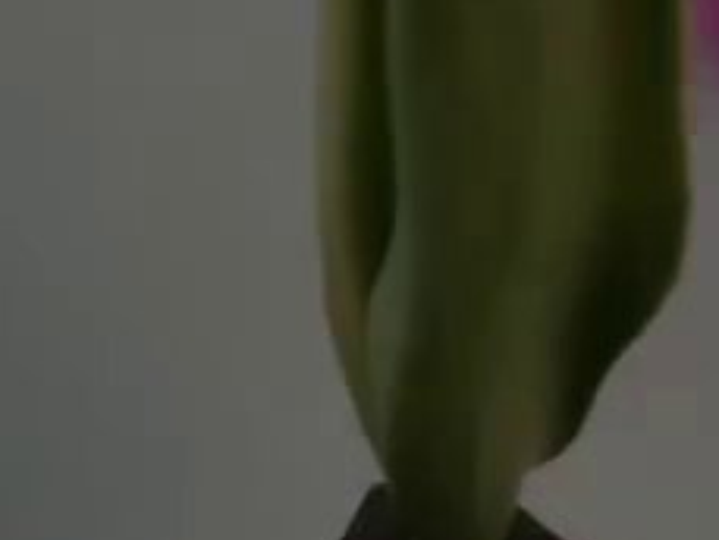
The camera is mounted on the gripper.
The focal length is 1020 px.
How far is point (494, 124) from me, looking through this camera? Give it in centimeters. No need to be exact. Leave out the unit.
8
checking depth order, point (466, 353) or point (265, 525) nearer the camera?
point (466, 353)
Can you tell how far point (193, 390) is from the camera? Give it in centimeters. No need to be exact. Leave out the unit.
23
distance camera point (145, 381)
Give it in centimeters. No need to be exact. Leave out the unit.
23
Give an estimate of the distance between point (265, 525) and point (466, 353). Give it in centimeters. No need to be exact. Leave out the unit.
16
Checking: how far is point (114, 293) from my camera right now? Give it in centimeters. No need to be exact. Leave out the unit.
22
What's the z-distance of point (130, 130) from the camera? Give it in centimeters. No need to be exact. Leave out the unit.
23
